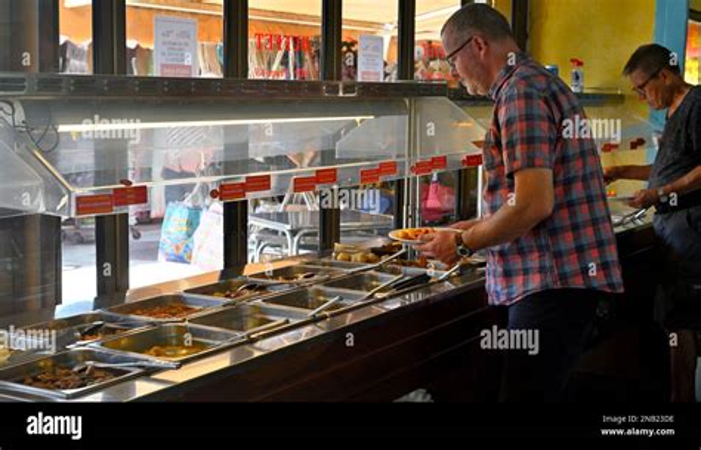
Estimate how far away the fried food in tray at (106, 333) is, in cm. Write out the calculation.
Edges: (79, 339), (128, 329)
True span ≈ 15.8 cm
Apparent span = √((128 - 79)² + (339 - 329)²) = 50 px
Focal length ≈ 920 px
Distance from the camera = focal length · true span / apparent span = 920 · 15.8 / 50 = 290.7 cm
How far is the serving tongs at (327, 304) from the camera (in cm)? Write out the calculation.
Edges: (309, 316), (341, 296)
True span ≈ 13.0 cm
Apparent span = √((341 - 309)² + (316 - 296)²) = 38 px
Distance from the camera = focal length · true span / apparent span = 920 · 13.0 / 38 = 314.7 cm
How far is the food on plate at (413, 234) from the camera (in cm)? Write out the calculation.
Edges: (389, 233), (430, 232)
True span ≈ 16.0 cm
Apparent span = √((430 - 389)² + (233 - 232)²) = 41 px
Distance from the camera = focal length · true span / apparent span = 920 · 16.0 / 41 = 359.0 cm
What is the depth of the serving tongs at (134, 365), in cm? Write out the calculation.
Edges: (77, 366), (181, 366)
True span ≈ 28.6 cm
Apparent span = 181 - 77 = 104 px
Distance from the camera = focal length · true span / apparent span = 920 · 28.6 / 104 = 253.0 cm
